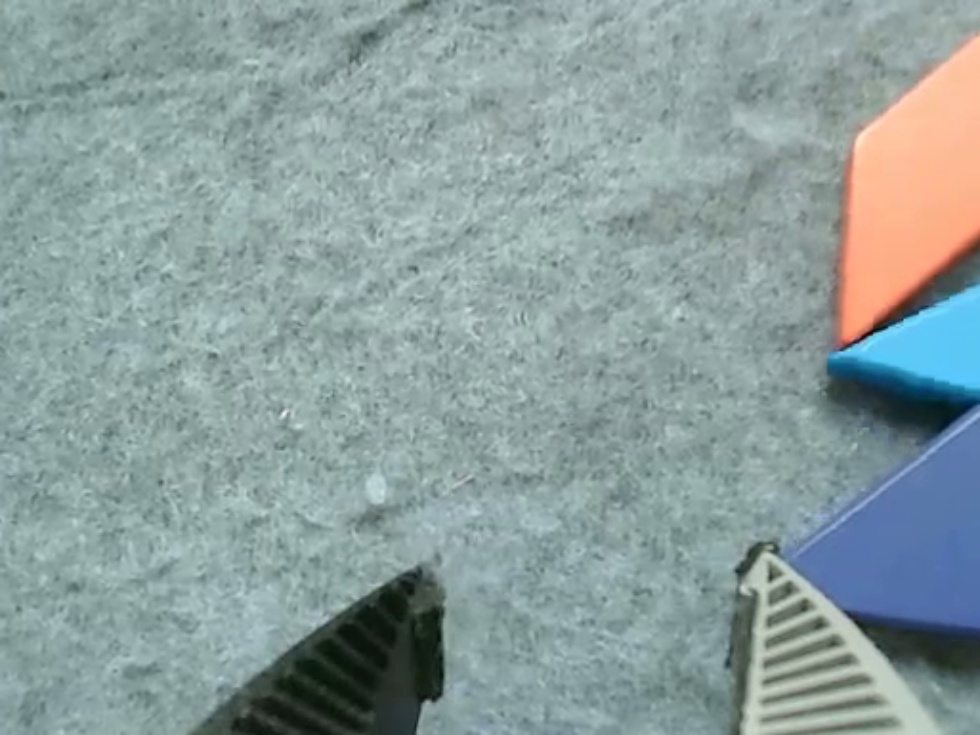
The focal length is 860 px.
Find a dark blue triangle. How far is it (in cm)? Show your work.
Position in the image: (959, 545)
Edge pixels: (938, 630), (966, 414)
Span in the image = √((966 − 938)² + (630 − 414)²) = 218 px
Real span ≈ 3.2 cm
Distance from the camera = focal length × real span ÷ span in the image = 860 × 3.2 ÷ 218 = 12.6 cm
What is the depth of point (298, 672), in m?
0.102
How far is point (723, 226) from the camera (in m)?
0.152
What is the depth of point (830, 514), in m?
0.141
